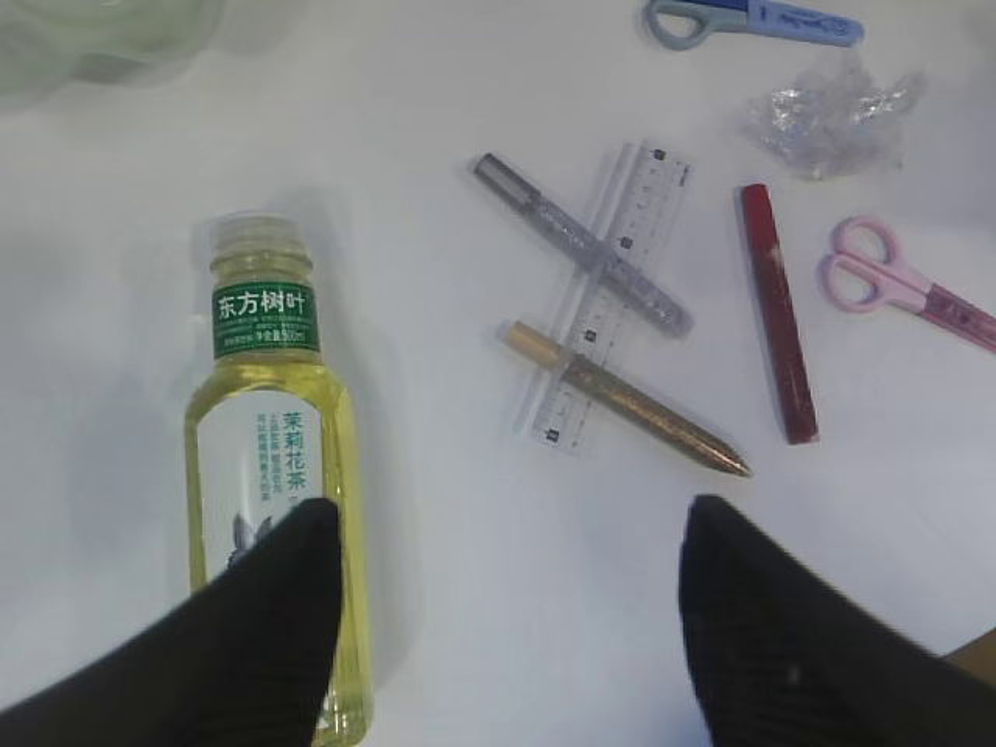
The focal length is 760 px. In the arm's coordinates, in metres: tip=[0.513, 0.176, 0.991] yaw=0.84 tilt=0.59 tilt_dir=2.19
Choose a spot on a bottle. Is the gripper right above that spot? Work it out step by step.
Bottle: at (268, 431)
Where the gripper would land: (430, 520)
Offset right in the image ≈ -0.063 m
Offset up in the image ≈ 0.032 m
Image right, in the arm's axes = (cos(yaw), sin(yaw)) = (cos(0.84), sin(0.84)) = (0.667, 0.745)
Image up, in the arm's axes = (-sin(yaw), cos(yaw)) = (-0.745, 0.667)
Move = offset right × image right + offset up × image up = -0.063 × (0.667, 0.745) + 0.032 × (-0.745, 0.667) = (-0.066, -0.026) m
Target = tip + move = (0.513, 0.176) + (-0.066, -0.026) = (0.447, 0.150) m
Length of the move = √((-0.066)² + (-0.026)²) = 0.071 m
Lined up (within 0.02 m)? 0.071 ≥ 0.02, so no
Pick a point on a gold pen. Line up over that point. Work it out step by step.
Gold pen: at (687, 436)
Where the gripper would land: (430, 520)
Offset right in the image ≈ 0.117 m
Offset up in the image ≈ 0.039 m
Image right, in the arm's axes = (cos(yaw), sin(yaw)) = (cos(0.84), sin(0.84)) = (0.667, 0.745)
Image up, in the arm's axes = (-sin(yaw), cos(yaw)) = (-0.745, 0.667)
Move = offset right × image right + offset up × image up = 0.117 × (0.667, 0.745) + 0.039 × (-0.745, 0.667) = (0.049, 0.113) m
Target = tip + move = (0.513, 0.176) + (0.049, 0.113) = (0.562, 0.289) m
Length of the move = √(0.049² + 0.113²) = 0.123 m
Already lined up (within 0.02 m)? 0.123 ≥ 0.02, so no
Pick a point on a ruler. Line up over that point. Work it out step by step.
Ruler: at (651, 193)
Where the gripper would land: (430, 520)
Offset right in the image ≈ 0.102 m
Offset up in the image ≈ 0.157 m
Image right, in the arm's axes = (cos(yaw), sin(yaw)) = (cos(0.84), sin(0.84)) = (0.667, 0.745)
Image up, in the arm's axes = (-sin(yaw), cos(yaw)) = (-0.745, 0.667)
Move = offset right × image right + offset up × image up = 0.102 × (0.667, 0.745) + 0.157 × (-0.745, 0.667) = (-0.049, 0.181) m
Target = tip + move = (0.513, 0.176) + (-0.049, 0.181) = (0.464, 0.357) m
Length of the move = √((-0.049)² + 0.181²) = 0.188 m
Already lined up (within 0.02 m)? 0.188 ≥ 0.02, so no
